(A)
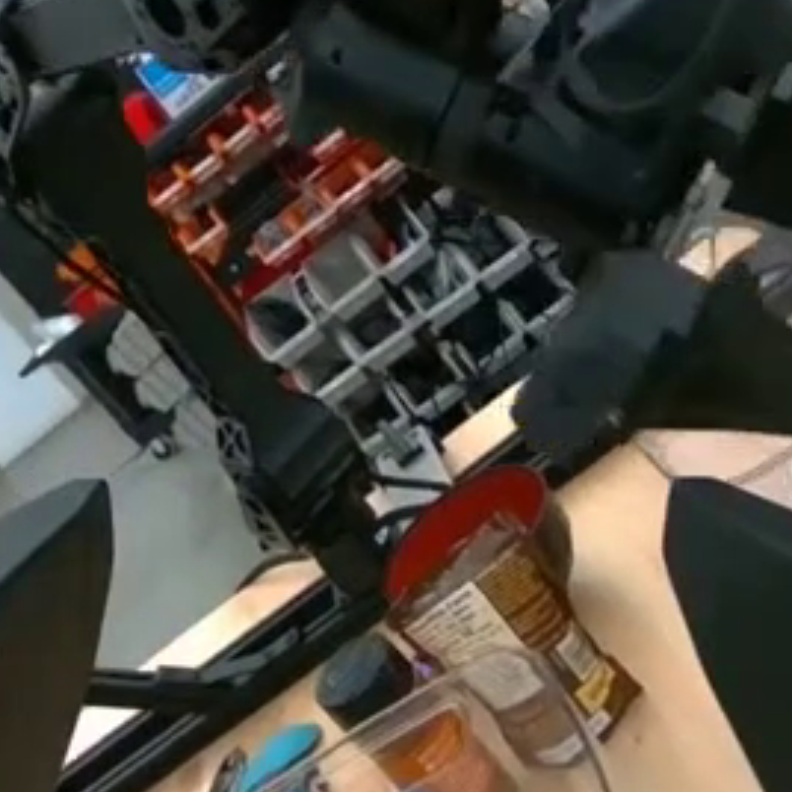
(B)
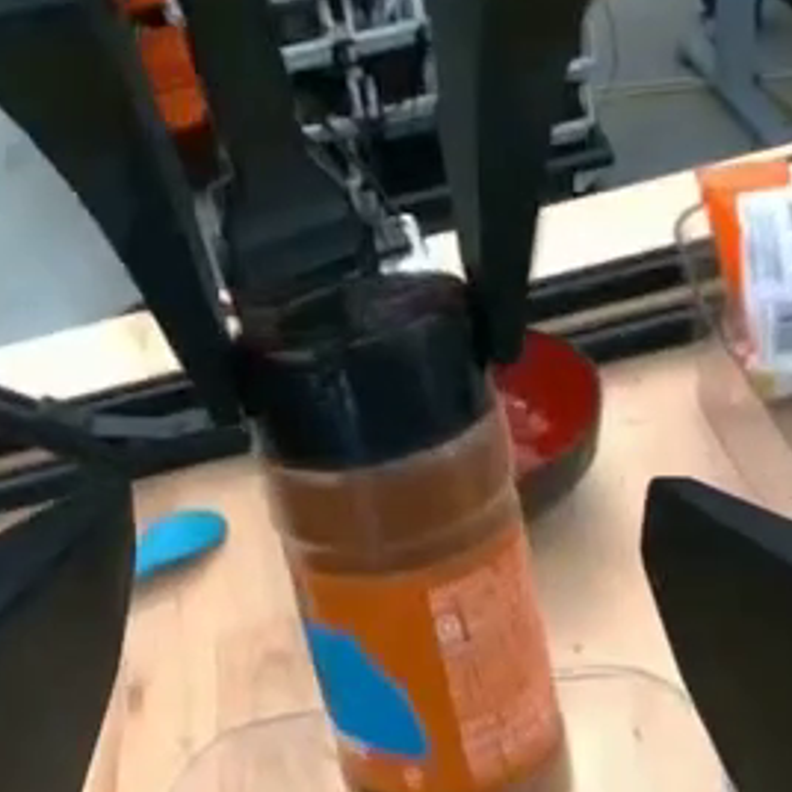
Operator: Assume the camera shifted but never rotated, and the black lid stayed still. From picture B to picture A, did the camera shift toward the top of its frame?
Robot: yes
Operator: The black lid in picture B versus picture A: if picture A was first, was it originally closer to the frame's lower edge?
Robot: yes
